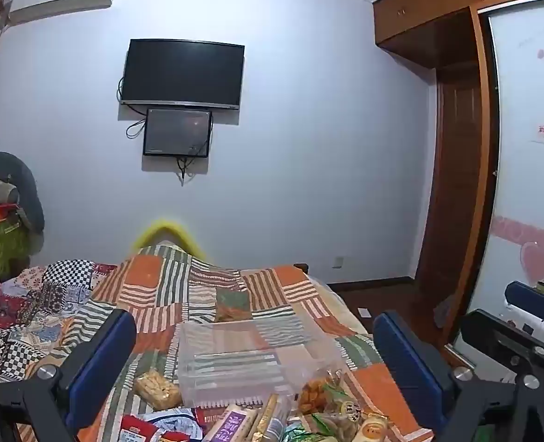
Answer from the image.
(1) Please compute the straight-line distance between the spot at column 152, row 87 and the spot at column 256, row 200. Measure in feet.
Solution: 3.2 feet
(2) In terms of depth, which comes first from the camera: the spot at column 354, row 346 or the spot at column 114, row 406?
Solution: The spot at column 114, row 406
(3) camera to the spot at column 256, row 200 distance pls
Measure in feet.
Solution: 6.0 feet
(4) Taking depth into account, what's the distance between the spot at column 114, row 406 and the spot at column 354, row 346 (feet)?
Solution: 1.5 feet
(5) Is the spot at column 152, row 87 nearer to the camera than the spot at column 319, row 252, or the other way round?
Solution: The spot at column 152, row 87
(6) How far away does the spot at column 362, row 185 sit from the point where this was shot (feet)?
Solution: 6.8 feet
